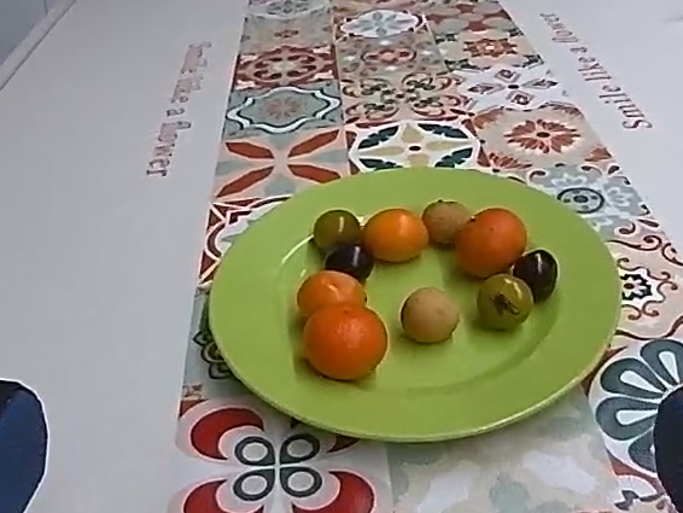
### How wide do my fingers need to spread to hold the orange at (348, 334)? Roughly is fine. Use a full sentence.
The estimated width of the orange at (348, 334) is 4 centimeters.

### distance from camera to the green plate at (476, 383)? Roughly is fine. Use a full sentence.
The z-distance from the camera to the green plate at (476, 383) is 34 centimeters.

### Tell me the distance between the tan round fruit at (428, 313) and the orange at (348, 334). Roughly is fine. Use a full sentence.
The real-world distance between the tan round fruit at (428, 313) and the orange at (348, 334) is approximately 5 centimeters.

